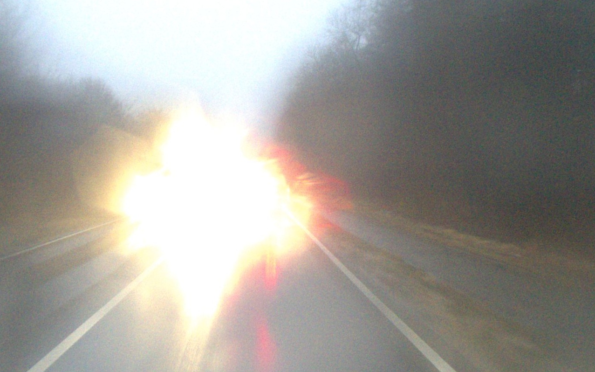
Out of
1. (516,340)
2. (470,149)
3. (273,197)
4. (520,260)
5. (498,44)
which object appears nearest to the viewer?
(516,340)

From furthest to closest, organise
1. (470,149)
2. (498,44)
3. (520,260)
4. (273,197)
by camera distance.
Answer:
(470,149), (498,44), (273,197), (520,260)

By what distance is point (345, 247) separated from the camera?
16799 millimetres

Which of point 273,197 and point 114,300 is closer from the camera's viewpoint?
point 114,300

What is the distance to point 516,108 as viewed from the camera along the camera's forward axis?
102 feet

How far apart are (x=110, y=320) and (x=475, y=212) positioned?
85.3 feet

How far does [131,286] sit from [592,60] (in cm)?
1551

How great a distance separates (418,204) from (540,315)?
3576cm

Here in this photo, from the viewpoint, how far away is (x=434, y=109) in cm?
3935

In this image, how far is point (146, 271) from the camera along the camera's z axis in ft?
39.7

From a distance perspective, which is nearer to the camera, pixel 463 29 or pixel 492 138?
pixel 463 29

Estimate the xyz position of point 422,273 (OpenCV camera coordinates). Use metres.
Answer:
(2.06, 1.38, 12.54)

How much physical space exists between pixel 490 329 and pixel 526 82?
21091 millimetres

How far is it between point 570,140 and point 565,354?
57.8ft

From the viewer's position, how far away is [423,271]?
12.7 meters

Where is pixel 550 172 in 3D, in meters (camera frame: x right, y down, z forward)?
(9.78, -0.51, 29.47)

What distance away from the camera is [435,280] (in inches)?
450

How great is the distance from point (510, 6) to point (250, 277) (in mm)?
10121

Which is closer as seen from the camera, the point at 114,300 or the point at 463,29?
the point at 114,300

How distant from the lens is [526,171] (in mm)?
26298

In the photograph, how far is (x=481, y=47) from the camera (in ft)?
96.1

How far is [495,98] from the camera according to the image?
104 ft

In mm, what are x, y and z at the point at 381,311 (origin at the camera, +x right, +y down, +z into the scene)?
(1005, 1436, 9085)
